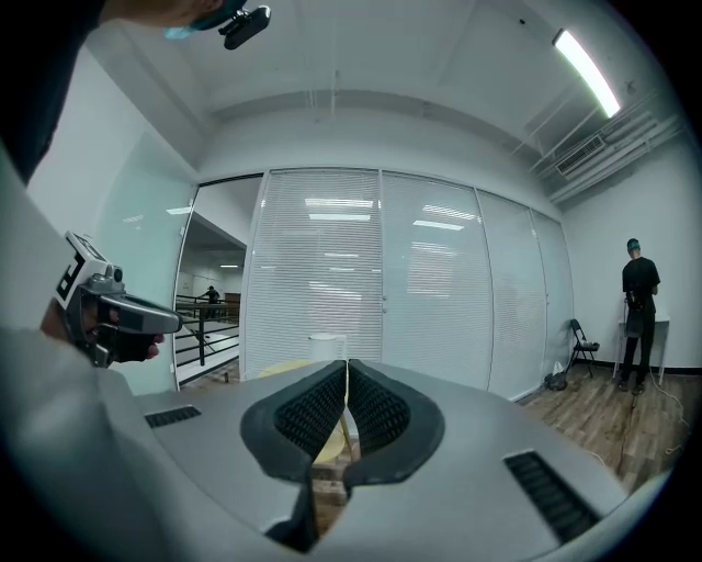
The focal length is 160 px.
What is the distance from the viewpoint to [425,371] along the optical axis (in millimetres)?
1231

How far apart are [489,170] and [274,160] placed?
8.713 feet

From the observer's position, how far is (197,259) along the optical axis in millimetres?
3717

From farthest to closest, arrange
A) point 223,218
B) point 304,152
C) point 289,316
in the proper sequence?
point 223,218 → point 304,152 → point 289,316

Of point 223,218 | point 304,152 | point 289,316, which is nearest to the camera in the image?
point 289,316

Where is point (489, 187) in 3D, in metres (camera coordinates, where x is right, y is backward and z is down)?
(1.713, -1.532, -1.123)

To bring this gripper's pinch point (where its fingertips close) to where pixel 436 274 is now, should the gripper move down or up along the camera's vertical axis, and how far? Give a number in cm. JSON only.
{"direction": "up", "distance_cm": 8.1}

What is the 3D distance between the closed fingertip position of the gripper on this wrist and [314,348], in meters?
0.80

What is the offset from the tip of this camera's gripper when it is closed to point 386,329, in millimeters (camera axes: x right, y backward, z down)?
(294, -1167, 360)

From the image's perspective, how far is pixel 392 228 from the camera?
1.41 metres

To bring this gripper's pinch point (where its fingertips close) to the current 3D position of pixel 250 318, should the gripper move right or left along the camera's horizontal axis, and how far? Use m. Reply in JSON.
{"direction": "left", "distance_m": 0.830}

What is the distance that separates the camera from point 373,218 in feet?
4.66

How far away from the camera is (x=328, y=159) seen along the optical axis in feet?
4.79

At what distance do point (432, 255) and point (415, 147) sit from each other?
4.281 feet

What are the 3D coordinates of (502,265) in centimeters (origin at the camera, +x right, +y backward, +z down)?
(163.6, -141.0, -14.0)

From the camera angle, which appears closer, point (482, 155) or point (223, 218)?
point (482, 155)

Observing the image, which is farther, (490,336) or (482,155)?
(482,155)

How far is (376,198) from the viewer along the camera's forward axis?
4.765ft

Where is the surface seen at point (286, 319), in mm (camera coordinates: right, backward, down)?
(-514, -1262, 337)

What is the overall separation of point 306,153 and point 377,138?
814 millimetres

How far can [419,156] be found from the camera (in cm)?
152.6

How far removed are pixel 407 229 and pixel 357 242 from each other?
1.554 ft

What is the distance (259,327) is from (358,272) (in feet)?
3.08

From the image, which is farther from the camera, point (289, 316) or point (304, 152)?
point (304, 152)

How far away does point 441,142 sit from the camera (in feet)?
5.22

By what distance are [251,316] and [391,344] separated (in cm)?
116.9

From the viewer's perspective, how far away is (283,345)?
1.23m
